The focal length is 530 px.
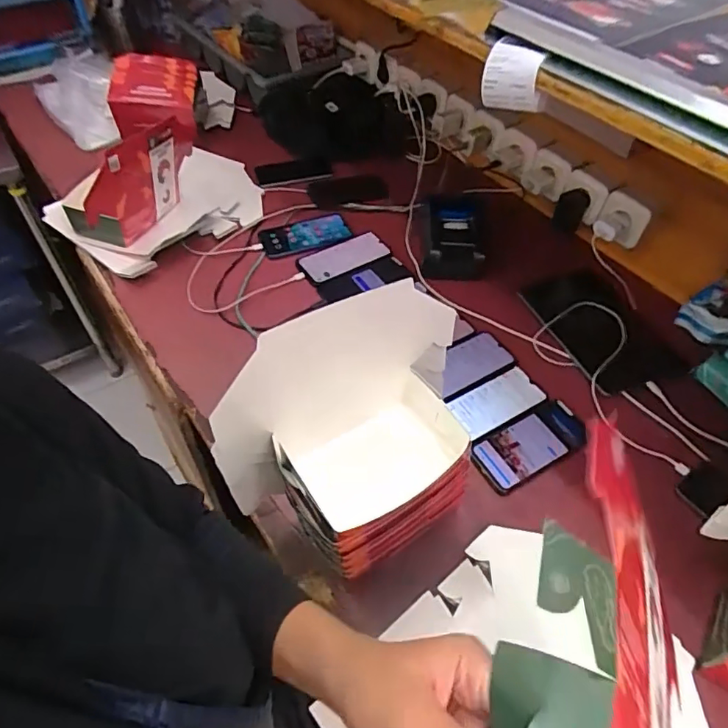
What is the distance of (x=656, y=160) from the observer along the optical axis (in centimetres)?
88.9

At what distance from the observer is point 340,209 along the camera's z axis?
108.3 centimetres

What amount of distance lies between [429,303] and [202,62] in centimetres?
133.2

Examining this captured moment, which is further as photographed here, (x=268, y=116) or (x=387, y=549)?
(x=268, y=116)

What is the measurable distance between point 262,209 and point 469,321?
0.489m

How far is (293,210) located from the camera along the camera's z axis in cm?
105.9

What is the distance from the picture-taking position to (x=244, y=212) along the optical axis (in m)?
1.077

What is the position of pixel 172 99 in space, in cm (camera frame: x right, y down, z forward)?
(-39.9, -55.0, 109.8)

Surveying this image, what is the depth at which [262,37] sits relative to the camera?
4.410 feet

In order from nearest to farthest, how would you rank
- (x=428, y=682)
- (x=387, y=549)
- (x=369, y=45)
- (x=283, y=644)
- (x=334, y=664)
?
1. (x=428, y=682)
2. (x=334, y=664)
3. (x=283, y=644)
4. (x=387, y=549)
5. (x=369, y=45)

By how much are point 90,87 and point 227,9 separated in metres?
0.557

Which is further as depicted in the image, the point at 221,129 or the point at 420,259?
the point at 221,129

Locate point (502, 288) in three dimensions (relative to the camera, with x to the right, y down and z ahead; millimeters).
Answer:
(252, -137, 960)

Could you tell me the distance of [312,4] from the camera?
1309 mm

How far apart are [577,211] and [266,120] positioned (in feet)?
2.679

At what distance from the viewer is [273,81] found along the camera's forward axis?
1.278 metres

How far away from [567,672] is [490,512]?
0.428 metres

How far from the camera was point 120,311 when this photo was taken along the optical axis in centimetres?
86.6

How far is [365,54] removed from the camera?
1.264 metres

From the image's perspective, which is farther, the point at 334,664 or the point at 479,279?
the point at 479,279

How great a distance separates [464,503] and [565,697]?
44.5 cm

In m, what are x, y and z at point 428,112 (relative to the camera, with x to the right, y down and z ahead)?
(0.143, -0.557, 1.172)

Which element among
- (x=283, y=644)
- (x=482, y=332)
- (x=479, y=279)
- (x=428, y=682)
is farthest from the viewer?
(x=479, y=279)
